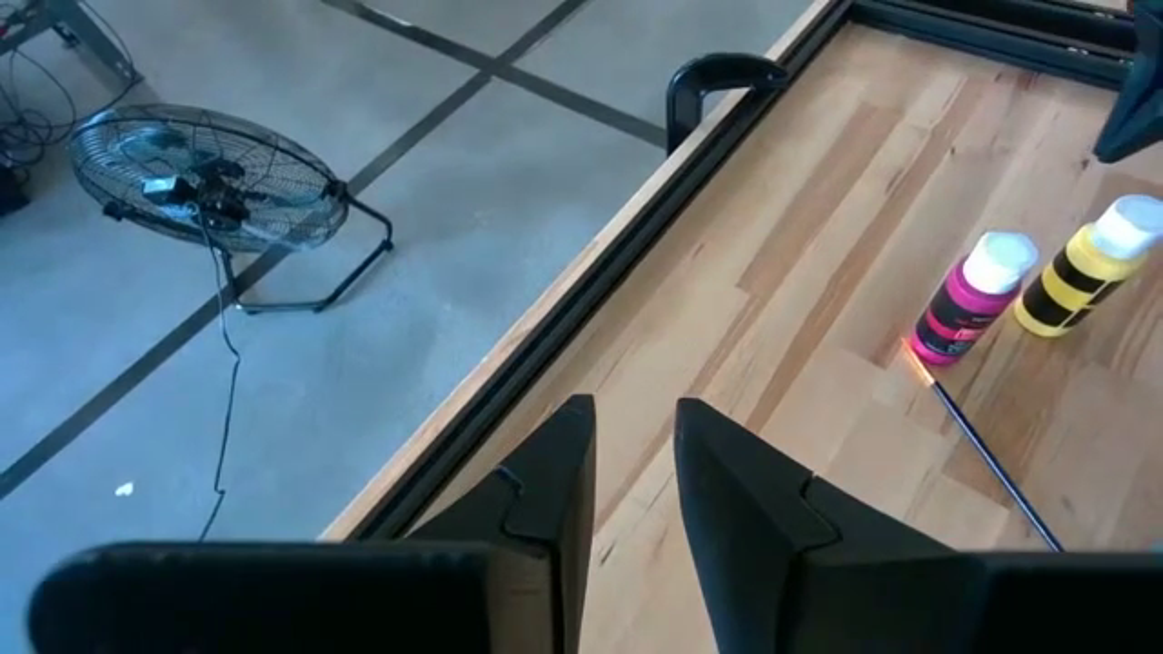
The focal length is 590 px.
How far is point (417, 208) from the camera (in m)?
1.732
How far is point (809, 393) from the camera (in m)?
0.374
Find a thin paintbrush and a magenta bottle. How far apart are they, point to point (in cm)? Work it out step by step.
Thin paintbrush: pixel (918, 366), depth ≈ 37.3 cm
Magenta bottle: pixel (978, 289), depth ≈ 30.9 cm
Offset in the image plane ≈ 4.4 cm
Depth offset = 37.3 − 30.9 = 6.4 cm
Distance = √(offset in the image plane² + depth offset²) = √(4.4² + 6.4²) = 7.8 cm
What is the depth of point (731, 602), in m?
0.077
